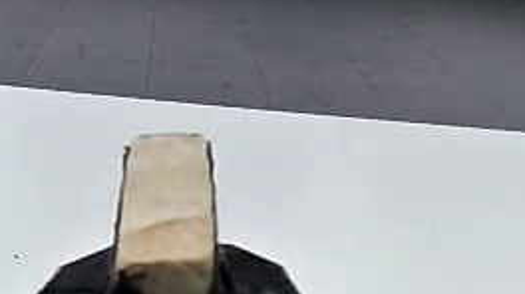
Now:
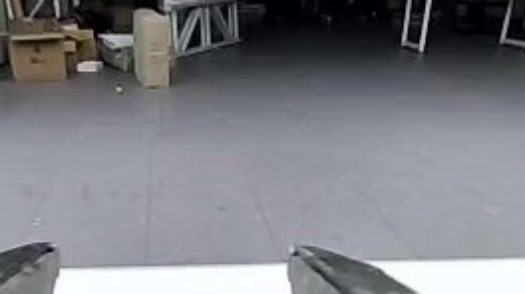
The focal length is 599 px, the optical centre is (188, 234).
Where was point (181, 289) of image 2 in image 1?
[234, 125]
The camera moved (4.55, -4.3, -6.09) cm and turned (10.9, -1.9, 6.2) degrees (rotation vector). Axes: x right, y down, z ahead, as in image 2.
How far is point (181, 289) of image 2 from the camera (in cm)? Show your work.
In image 1: (234, 125)
Lens distortion: small
With the camera's turn undone = (234, 125) rotated by (-10.9, 1.9, -6.2) degrees = (247, 234)
Parallax in x = 247 - 181 = 66 px
Pixels from centre = 247 - 188 = 59 px
Depth = (focal length × move right - pixels from centre × move ahead) / parallax = (599 × 4.55 - 59 × (-6.09)) / 66 = (2725.45 - (-359.31)) / 66 = 3084.76 / 66 = 46.7 cm
